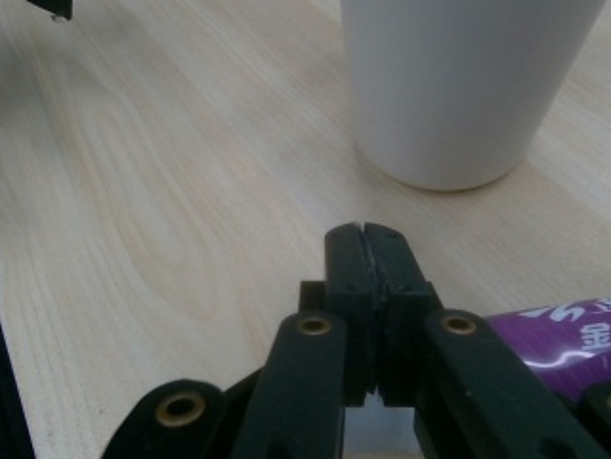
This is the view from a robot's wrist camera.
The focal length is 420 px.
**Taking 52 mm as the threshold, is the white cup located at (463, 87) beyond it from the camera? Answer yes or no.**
yes

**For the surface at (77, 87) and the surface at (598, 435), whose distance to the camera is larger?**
the surface at (77, 87)

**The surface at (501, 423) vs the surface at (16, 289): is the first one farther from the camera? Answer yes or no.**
no

